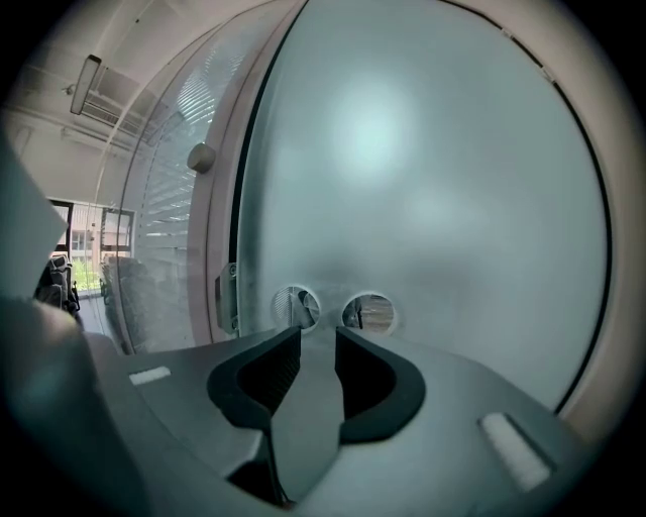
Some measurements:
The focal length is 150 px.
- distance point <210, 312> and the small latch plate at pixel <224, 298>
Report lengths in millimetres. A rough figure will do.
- 27 mm
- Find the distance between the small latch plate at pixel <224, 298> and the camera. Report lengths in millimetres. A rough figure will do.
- 126 mm
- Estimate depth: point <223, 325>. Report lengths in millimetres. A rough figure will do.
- 127 mm
